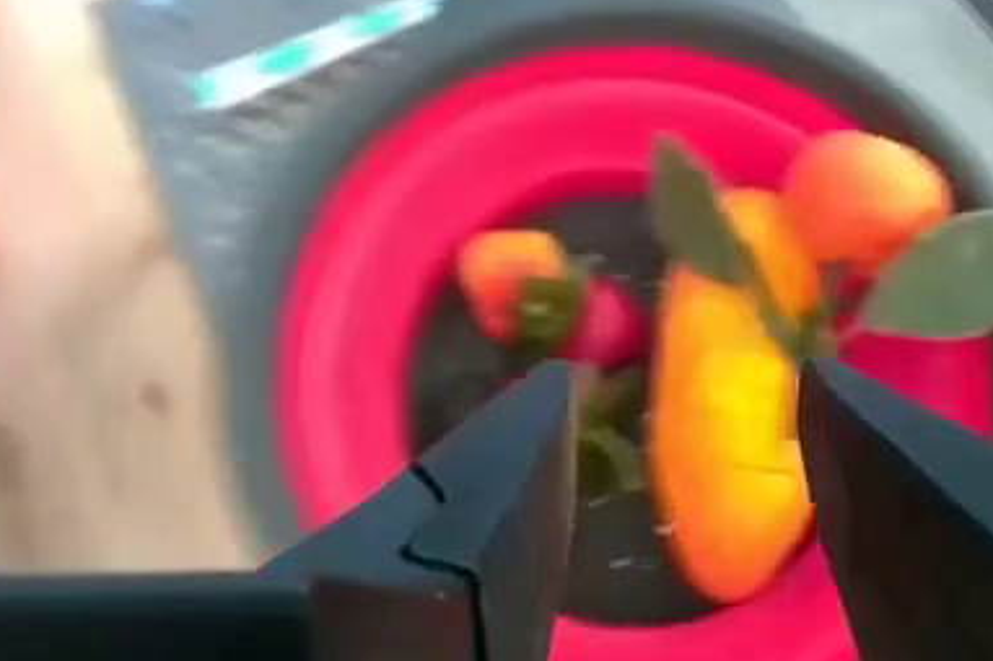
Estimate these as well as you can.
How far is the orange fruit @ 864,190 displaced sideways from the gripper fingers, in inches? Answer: right: 1.9 in
